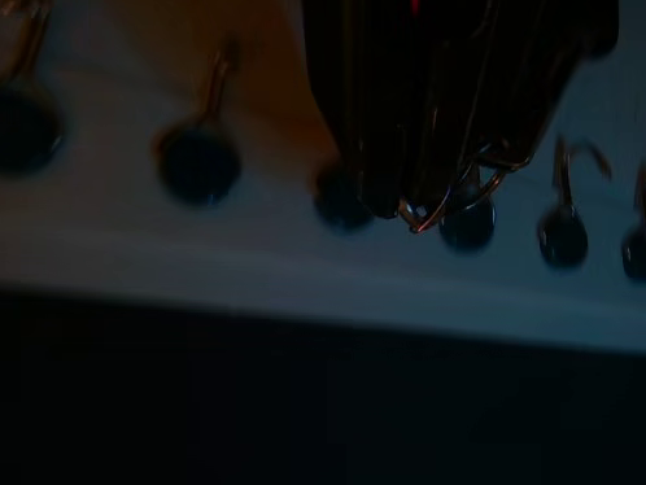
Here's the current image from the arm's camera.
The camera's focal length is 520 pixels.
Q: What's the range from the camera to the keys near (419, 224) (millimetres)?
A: About 109 millimetres.
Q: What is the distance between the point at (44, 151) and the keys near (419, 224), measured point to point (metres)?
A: It comes to 0.085 metres.
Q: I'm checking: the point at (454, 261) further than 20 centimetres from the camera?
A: no
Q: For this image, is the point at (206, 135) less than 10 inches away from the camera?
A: yes
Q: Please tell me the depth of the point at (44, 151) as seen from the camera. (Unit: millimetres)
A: 119 millimetres, roughly.
